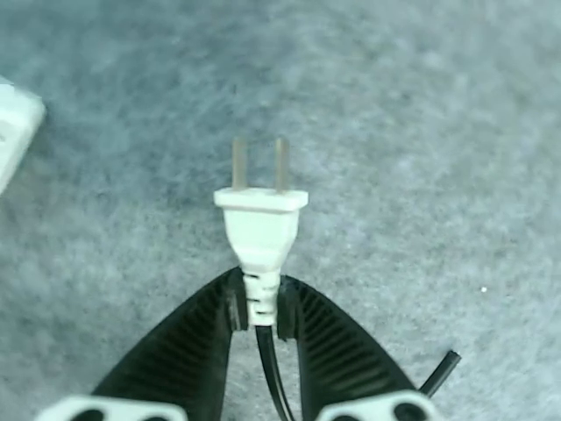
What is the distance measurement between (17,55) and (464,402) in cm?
20.8

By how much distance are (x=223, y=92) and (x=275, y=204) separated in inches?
1.72

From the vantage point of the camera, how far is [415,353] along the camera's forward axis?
0.525 feet

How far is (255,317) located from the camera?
0.394 feet

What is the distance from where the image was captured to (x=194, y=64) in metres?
0.12

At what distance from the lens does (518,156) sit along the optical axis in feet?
0.42

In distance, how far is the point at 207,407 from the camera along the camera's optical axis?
81 mm

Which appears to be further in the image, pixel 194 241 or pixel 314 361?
pixel 194 241

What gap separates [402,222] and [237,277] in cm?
6.1

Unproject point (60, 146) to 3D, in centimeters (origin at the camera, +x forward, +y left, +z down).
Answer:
(12.9, 7.5, -2.1)

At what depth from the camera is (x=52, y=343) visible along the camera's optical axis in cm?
15.8

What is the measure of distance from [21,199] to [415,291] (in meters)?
0.14

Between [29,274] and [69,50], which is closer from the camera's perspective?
[69,50]

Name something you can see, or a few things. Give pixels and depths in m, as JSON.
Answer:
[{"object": "white socket", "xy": [13, 123], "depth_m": 0.110}, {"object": "white two-prong plug", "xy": [261, 216], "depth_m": 0.106}]

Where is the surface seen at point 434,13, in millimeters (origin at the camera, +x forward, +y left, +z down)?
(113, -41, -56)

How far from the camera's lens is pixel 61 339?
158 mm

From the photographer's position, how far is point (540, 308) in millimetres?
152

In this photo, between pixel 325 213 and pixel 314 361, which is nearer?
pixel 314 361
